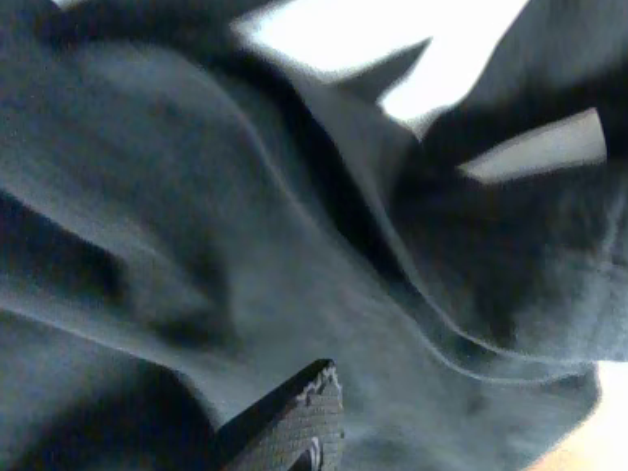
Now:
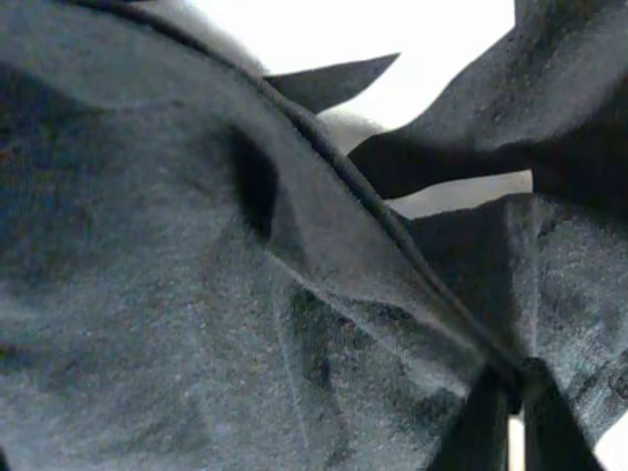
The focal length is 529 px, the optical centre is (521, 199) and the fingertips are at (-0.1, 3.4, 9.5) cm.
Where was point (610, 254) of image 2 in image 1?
out of view
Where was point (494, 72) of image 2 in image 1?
[534, 23]
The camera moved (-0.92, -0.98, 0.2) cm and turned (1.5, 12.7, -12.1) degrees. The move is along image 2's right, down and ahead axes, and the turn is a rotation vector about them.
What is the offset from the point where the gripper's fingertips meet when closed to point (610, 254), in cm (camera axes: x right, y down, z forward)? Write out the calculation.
Same point in image 1: out of view, so can't triangulate
Depth ≈ 13.2 cm
Right of the camera = (x - centre x) * depth / focal length = (610 - 521) * 13.2 / 529 = 2.2 cm
Down from the camera = (y - centre y) * depth / focal length = (254 - 199) * 13.2 / 529 = 1.4 cm
From the fingertips = (right, down, depth) - fingertips = (2.2, 1.4, 13.2) - (-0.1, 3.4, 9.5) = (2.3, -2.0, 3.7) cm
If I closed now, would that point be between the fingertips? no
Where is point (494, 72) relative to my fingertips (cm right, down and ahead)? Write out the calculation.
Same point in image 1: (534, 23)
Lens distortion: small
With the camera's turn undone = (534, 23) rotated by (-1.5, -12.7, 12.1) degrees = (452, 31)
Shift in x = 452 - 494 = -42 px
Pixels from centre = 452 - 521 = -69 px
Depth = (focal length * move right - pixels from centre * move ahead) / shift = (529 * (-0.92) - (-69) * 0.2) / (-42) = (-486.68 - (-13.8)) / (-42) = -472.88 / (-42) = 11.3 cm
Right of the camera = (x - centre x) * depth / focal length = (494 - 521) * 11.3 / 529 = -0.6 cm
Down from the camera = (y - centre y) * depth / focal length = (72 - 199) * 11.3 / 529 = -2.7 cm
From the fingertips = (right, down, depth) - fingertips = (-0.6, -2.7, 11.3) - (-0.1, 3.4, 9.5) = (-0.5, -6.1, 1.8) cm
If I closed now, would that point be between the fingertips? no
